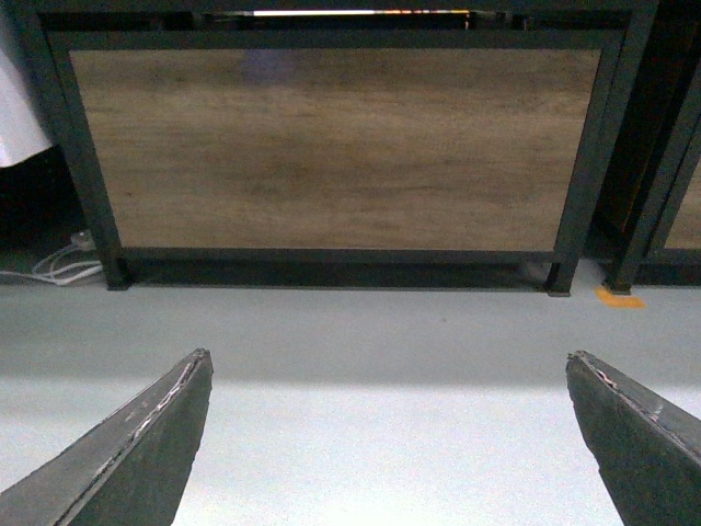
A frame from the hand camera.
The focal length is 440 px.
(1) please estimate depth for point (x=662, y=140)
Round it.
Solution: ~86 centimeters
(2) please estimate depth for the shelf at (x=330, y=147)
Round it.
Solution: ~85 centimeters
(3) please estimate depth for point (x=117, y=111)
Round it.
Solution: ~83 centimeters
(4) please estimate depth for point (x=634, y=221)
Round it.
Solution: ~96 centimeters
